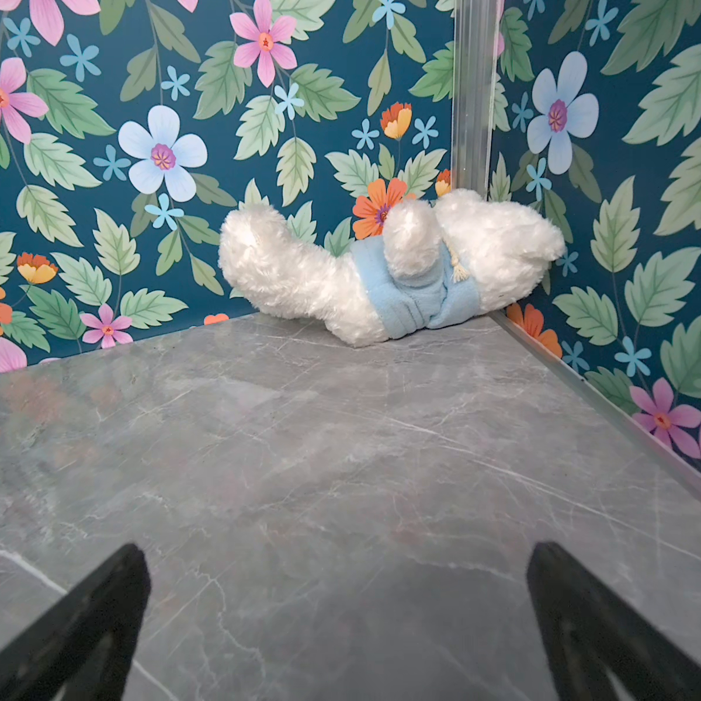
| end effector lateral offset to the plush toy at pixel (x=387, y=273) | Right 4.7 cm |
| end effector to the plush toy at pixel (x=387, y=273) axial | 25.4 cm |
